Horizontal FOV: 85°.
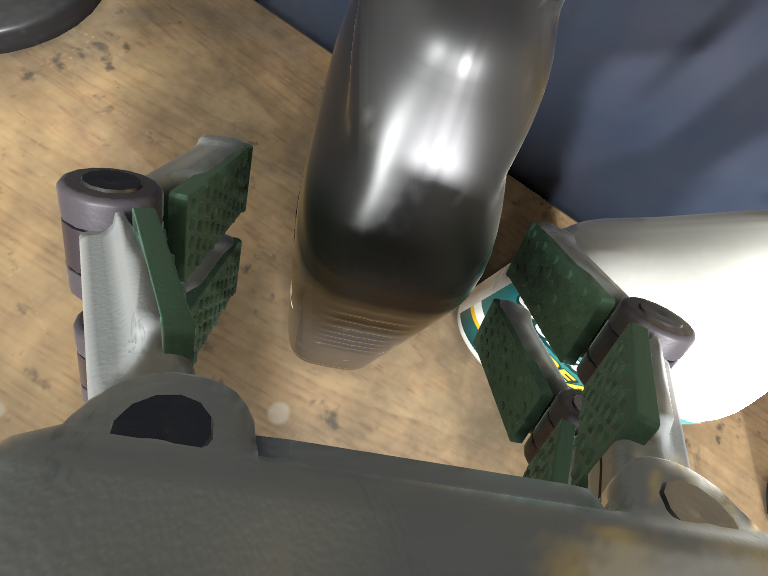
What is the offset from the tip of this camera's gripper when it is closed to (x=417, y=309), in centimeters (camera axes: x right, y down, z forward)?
(1.1, 1.1, -1.7)

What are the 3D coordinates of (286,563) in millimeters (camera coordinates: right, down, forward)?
(-7, 19, 29)

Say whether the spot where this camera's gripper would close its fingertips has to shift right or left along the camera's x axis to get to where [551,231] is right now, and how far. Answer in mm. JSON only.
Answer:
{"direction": "right", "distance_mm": 51}

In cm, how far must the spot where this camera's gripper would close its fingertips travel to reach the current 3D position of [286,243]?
15.0

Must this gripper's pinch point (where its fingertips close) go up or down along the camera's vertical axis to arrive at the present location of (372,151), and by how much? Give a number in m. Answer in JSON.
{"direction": "up", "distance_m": 0.024}

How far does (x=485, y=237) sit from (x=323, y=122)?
0.165 feet

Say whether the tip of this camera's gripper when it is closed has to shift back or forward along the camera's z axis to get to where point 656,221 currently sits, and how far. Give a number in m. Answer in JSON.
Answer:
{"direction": "forward", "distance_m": 0.025}

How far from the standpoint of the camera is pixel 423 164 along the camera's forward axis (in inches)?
3.56

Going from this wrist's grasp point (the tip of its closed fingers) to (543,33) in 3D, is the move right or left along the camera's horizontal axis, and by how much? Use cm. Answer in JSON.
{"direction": "right", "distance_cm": 3.3}

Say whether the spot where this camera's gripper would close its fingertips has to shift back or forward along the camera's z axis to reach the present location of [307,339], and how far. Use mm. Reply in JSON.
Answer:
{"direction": "forward", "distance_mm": 50}

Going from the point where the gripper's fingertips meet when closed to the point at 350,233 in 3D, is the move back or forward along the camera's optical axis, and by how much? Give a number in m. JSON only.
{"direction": "back", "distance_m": 0.032}

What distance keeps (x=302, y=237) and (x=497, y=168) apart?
0.165 feet

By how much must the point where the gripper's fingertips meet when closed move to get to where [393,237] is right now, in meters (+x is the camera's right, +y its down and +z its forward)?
(0.004, -0.007, -0.032)

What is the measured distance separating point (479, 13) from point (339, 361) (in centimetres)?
16.8

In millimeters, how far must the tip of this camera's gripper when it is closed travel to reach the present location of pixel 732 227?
112

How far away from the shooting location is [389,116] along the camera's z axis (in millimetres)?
87

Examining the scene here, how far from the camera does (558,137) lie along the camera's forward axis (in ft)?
0.916

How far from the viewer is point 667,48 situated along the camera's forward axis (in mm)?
207

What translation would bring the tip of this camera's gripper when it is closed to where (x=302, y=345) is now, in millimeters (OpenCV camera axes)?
(-37, 32, 69)

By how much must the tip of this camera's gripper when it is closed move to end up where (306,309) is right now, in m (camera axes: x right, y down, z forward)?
(-0.024, 0.012, 0.010)
